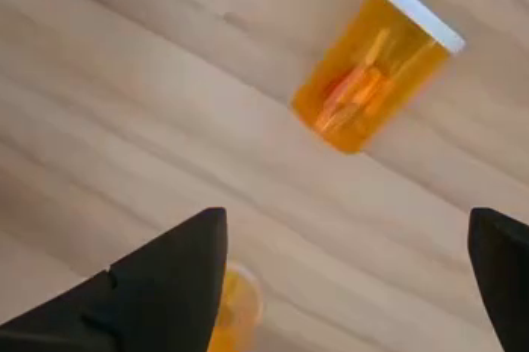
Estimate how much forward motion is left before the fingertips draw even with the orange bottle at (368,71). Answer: 5.0 inches
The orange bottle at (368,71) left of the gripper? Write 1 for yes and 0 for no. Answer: 0
